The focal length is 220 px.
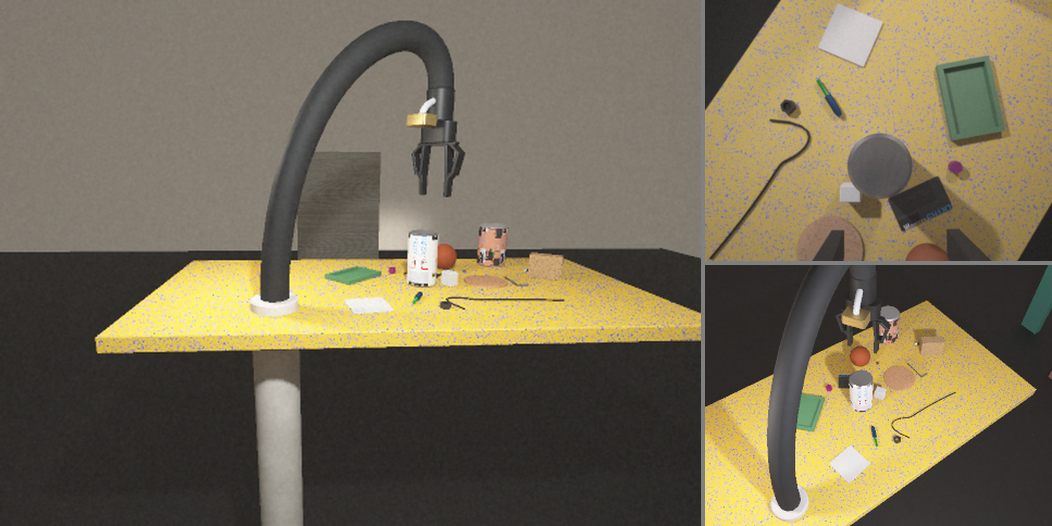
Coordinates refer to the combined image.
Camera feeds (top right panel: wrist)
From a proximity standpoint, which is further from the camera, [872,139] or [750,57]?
[750,57]

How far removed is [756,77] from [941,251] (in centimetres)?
37.2

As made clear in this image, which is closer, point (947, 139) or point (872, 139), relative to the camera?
point (872, 139)

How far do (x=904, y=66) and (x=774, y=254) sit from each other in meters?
0.349

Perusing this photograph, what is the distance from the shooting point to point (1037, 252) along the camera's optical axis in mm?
1180

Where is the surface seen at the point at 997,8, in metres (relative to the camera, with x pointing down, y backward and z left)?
(-0.194, -0.352, -0.189)

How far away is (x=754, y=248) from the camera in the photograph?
1.096 feet

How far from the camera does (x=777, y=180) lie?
1.114 feet

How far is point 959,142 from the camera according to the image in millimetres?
341

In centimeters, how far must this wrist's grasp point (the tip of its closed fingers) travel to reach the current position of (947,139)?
23.1

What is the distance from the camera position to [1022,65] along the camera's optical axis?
0.347 metres

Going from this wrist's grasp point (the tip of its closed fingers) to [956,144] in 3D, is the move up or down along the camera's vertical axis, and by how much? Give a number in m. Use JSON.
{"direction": "up", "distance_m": 0.049}

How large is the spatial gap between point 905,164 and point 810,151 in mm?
181

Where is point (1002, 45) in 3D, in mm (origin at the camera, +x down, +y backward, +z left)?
(-134, -349, -196)

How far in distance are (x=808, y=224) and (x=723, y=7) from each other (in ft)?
4.885

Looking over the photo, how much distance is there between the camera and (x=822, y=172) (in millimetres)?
340

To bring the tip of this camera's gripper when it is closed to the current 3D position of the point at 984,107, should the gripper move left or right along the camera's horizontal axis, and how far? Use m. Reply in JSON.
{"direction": "right", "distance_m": 0.153}

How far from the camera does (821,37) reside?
35.2cm

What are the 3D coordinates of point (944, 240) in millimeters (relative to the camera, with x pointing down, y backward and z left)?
(165, -333, -99)

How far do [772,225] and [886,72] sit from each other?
0.293 meters

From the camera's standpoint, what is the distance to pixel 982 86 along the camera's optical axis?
1.123 feet

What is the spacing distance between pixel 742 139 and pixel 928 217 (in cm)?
31.0

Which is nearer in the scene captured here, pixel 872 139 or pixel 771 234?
pixel 872 139

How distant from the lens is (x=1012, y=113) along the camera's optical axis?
0.343 m

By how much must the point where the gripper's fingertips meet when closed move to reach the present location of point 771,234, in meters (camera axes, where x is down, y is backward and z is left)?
(0.087, -0.196, 0.173)
